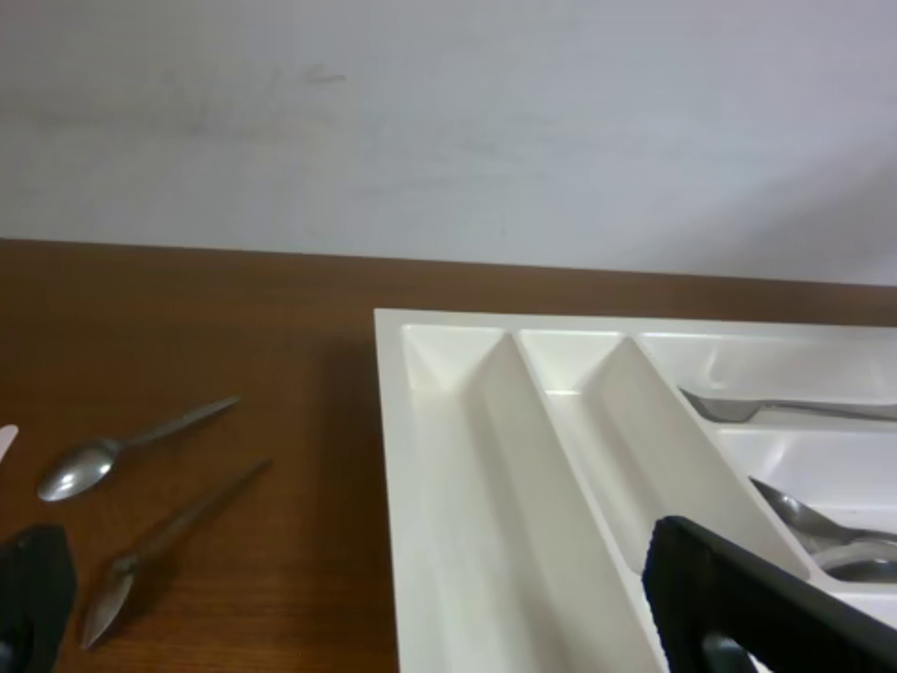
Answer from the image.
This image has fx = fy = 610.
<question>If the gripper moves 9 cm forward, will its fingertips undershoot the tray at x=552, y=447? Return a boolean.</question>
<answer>true</answer>
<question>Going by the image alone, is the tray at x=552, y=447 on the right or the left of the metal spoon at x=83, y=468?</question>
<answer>right</answer>
